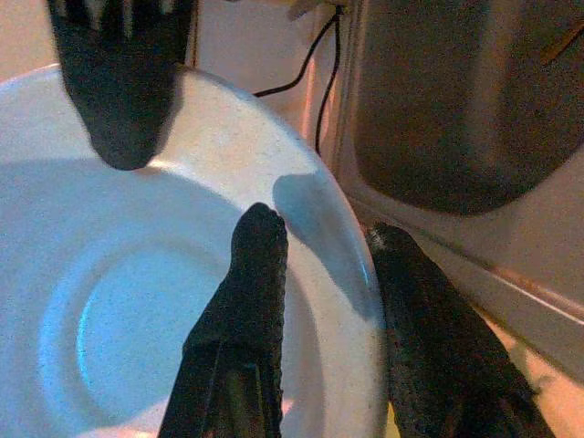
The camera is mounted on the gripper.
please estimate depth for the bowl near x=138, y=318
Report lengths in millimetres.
~141 millimetres

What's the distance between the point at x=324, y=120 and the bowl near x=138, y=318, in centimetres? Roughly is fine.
~43 centimetres

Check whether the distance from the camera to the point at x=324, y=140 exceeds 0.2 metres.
Yes

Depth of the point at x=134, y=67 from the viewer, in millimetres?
~94 millimetres

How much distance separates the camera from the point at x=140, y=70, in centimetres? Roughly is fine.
~9 centimetres

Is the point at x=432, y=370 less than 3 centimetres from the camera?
No

